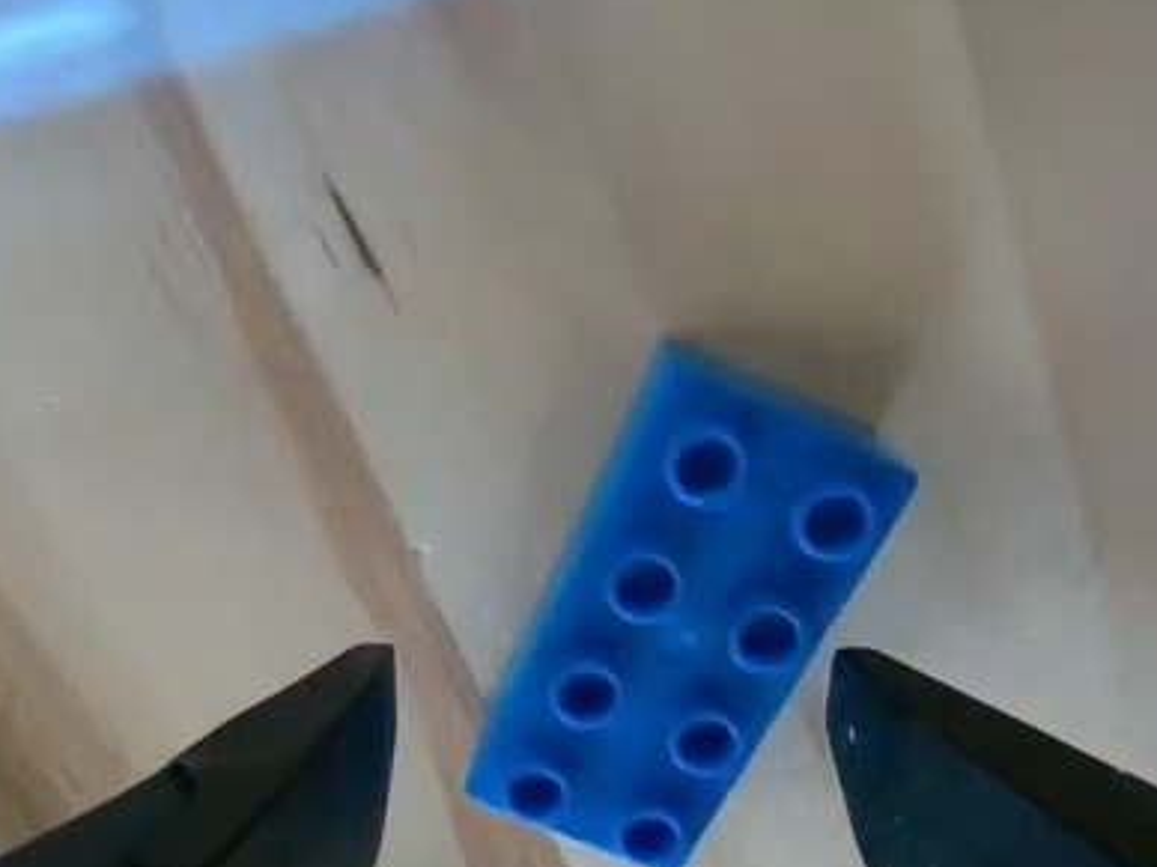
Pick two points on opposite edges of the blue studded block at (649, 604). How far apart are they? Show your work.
Real span ≈ 3.2 cm
Edges: (562, 563), (800, 674)
Apparent span = √((800 - 562)² + (674 - 563)²) = 263 px
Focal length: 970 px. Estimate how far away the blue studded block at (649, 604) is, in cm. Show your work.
Depth = focal length × real span / apparent span = 970 × 3.2 / 263 = 11.8 cm
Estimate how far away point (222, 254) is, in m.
0.125
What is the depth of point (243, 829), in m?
0.064
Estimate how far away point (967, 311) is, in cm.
12.2
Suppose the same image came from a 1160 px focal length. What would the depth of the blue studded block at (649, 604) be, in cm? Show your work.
Depth = focal length × real span / apparent span = 1160 × 3.2 / 263 = 14.1 cm
